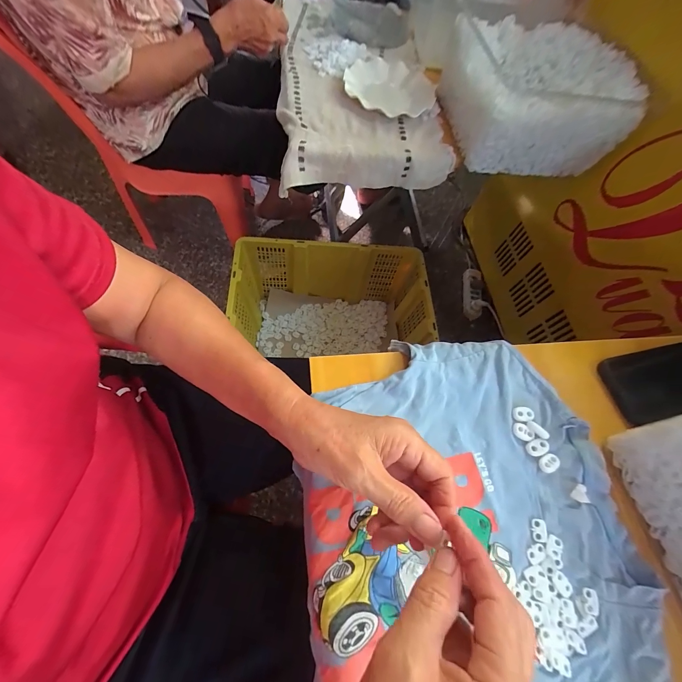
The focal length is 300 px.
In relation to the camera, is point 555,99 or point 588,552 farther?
point 555,99

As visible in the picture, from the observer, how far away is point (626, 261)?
54.9cm

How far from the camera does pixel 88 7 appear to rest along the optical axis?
43.9 centimetres

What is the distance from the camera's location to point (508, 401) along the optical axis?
0.329 metres

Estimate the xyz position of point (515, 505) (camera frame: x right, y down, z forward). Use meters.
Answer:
(0.168, 0.158, 0.290)

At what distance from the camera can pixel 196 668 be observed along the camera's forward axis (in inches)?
12.58

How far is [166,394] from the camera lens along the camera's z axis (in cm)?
39.6

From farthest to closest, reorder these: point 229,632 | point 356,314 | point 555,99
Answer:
point 356,314
point 555,99
point 229,632

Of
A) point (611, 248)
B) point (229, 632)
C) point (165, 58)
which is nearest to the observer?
point (229, 632)

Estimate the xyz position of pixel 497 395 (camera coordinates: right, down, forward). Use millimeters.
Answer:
(171, 60, 331)

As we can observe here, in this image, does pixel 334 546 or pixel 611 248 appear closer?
pixel 334 546

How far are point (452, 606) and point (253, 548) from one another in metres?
0.359

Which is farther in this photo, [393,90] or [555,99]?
[393,90]

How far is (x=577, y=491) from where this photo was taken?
29.3 centimetres

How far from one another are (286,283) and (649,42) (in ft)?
3.677

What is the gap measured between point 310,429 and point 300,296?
73.5cm

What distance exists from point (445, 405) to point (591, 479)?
156 mm

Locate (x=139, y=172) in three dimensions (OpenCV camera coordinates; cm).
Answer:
(-46.5, -38.9, 69.7)

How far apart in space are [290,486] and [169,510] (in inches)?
18.73

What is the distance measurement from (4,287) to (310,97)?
62.8 centimetres

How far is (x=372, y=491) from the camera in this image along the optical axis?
195 millimetres

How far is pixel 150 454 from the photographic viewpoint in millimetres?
319

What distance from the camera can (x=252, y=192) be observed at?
112.8 cm
